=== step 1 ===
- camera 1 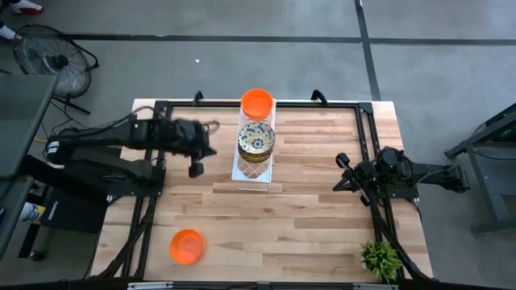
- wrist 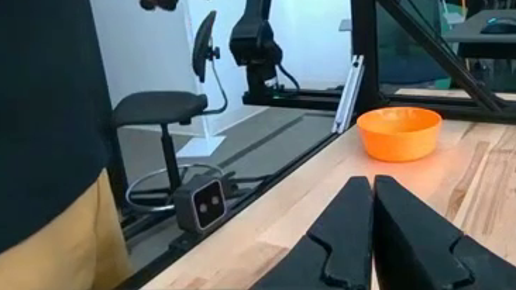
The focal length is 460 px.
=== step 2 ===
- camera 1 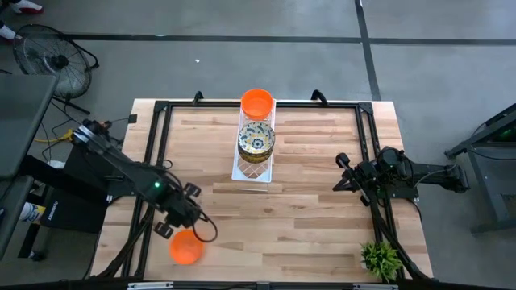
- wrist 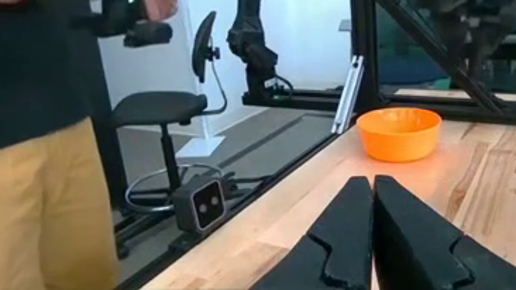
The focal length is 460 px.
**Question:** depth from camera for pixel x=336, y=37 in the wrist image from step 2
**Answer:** 313.3 centimeters

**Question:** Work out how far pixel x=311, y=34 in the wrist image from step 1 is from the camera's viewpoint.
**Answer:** 319.3 centimeters

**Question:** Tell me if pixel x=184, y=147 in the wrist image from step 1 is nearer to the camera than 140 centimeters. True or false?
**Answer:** false

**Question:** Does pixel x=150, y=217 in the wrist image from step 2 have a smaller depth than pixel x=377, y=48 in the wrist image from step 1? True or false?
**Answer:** false

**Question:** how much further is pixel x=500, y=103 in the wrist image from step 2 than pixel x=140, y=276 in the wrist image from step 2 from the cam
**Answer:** 22.8 centimeters

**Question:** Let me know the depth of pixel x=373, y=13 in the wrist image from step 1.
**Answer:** 75.8 centimeters

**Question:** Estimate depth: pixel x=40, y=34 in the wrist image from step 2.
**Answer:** 63.7 centimeters

